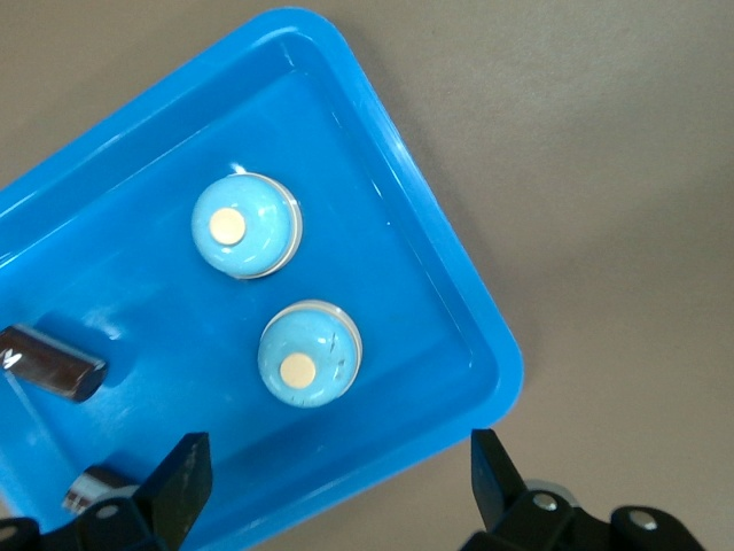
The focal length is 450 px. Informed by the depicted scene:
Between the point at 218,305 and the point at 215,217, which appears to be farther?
the point at 218,305

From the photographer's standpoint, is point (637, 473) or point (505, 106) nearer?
point (505, 106)

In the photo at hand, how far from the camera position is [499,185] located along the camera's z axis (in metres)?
0.272

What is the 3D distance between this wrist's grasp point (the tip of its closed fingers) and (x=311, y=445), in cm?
14.7

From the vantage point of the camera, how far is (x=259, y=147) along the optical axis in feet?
0.907

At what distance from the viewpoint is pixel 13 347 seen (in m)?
0.270

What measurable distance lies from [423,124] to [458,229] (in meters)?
0.067

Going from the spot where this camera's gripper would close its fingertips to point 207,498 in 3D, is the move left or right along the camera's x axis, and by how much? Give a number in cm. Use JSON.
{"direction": "left", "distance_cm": 4.3}

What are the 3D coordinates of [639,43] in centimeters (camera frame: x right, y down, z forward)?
(15.8, -13.7, 25.7)

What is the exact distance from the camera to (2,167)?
29.1 centimetres

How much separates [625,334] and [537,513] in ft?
0.709

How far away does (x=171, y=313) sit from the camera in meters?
0.293

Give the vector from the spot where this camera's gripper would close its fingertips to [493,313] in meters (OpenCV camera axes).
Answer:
(0.080, -0.039, 0.085)

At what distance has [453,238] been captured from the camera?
24.6cm

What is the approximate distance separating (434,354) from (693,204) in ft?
0.593

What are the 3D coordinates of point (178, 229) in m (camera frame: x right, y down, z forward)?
(-0.124, -0.031, 0.286)

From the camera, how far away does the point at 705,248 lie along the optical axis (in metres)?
0.268

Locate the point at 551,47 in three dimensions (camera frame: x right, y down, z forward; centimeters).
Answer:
(10.7, -13.6, 26.0)

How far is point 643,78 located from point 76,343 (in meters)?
0.398

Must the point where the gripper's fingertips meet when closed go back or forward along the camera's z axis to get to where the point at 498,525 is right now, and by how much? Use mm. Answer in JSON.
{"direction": "back", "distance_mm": 69}

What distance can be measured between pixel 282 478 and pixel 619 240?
26.6 cm

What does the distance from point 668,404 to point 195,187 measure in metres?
0.331

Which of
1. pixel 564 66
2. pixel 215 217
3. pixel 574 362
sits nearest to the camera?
pixel 215 217

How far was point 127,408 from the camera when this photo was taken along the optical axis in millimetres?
303

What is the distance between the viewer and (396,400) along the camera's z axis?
0.289 metres

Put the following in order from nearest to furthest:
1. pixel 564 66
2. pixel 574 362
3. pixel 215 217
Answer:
pixel 215 217, pixel 564 66, pixel 574 362
